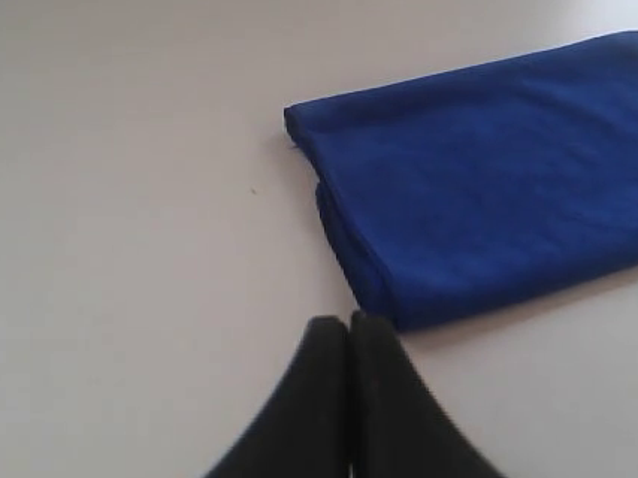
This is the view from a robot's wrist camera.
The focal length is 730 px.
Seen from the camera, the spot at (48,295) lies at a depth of 423 mm.
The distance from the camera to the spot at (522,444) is 374 mm.
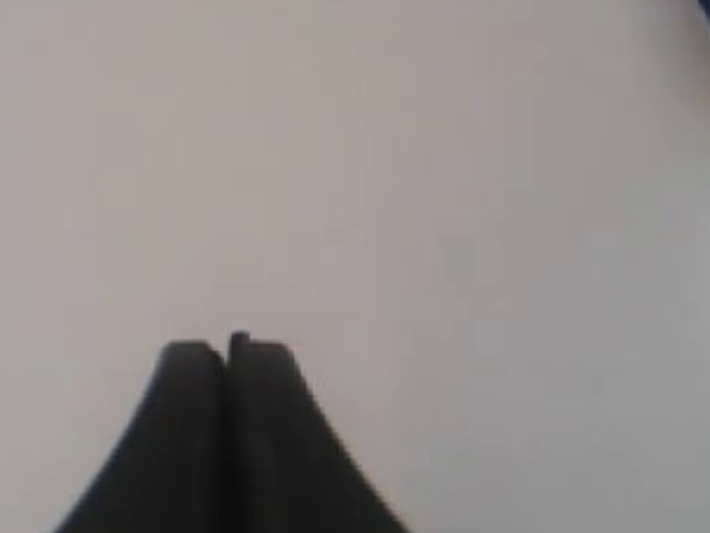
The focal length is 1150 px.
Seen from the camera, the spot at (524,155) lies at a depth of 302 mm.
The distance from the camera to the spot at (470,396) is 258 mm.
